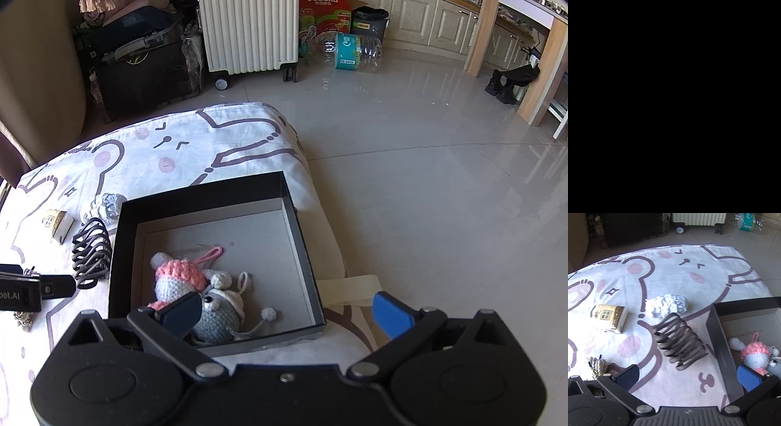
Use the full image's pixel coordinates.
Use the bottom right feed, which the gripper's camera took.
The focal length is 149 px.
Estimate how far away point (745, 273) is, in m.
0.395
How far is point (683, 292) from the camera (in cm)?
33.9
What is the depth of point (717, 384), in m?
0.250
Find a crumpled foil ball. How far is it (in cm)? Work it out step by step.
Location: (667, 305)
Edge pixels: (645, 313), (687, 299)
Span in pixels = √((687 − 645)² + (313 − 299)²) = 44 px
Real span ≈ 8.4 cm
Depth = focal length × real span ÷ span in pixels = 149 × 8.4 ÷ 44 = 28.4 cm
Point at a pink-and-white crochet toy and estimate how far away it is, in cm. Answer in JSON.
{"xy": [754, 353], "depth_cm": 22.8}
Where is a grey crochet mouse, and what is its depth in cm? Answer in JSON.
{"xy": [778, 365], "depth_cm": 21.9}
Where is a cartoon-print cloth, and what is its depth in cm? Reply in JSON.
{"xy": [669, 269], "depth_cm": 37.6}
